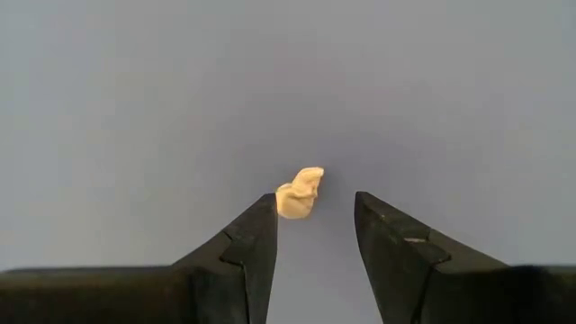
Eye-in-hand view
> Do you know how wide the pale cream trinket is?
approx. 1.7 centimeters
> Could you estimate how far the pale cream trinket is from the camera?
approx. 12.0 centimeters
